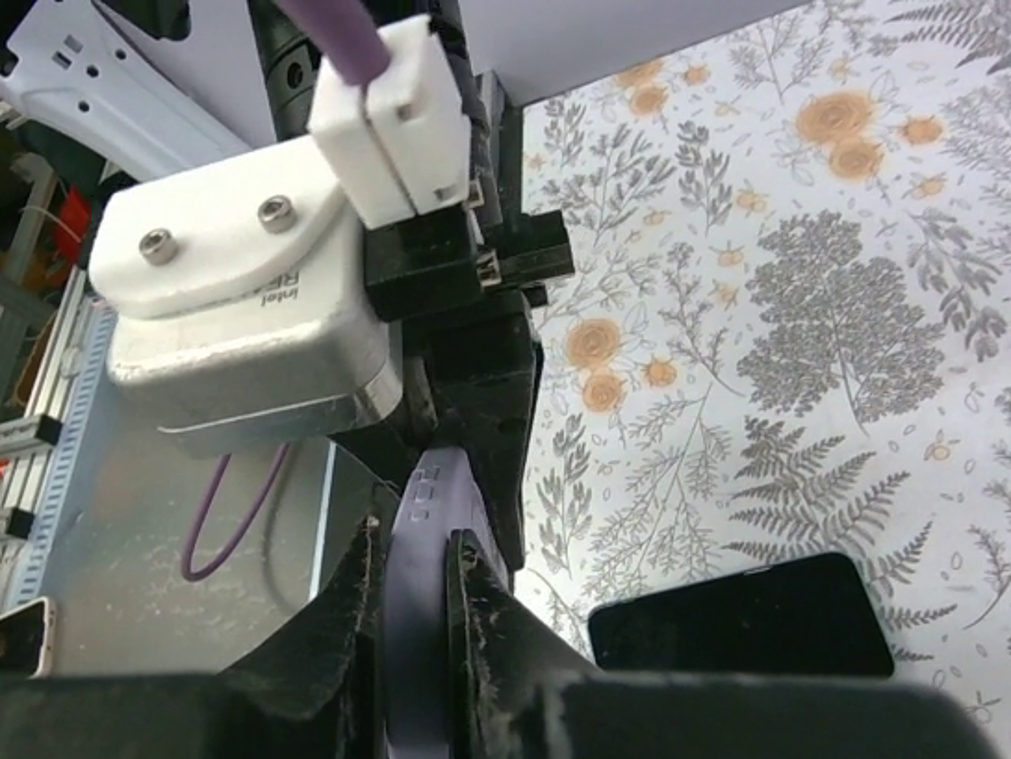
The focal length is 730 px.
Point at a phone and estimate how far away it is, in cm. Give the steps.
Position in the image: (798, 617)
Edge pixels: (592, 615), (874, 615)
Span in pixels = 874 - 592 = 282 px
Physical span ≈ 14.4 cm
Distance from the camera = focal length * physical span / span in pixels = 730 * 14.4 / 282 = 37.3 cm
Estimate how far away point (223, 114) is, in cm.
74.4
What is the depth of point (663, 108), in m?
0.565
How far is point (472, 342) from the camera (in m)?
0.157
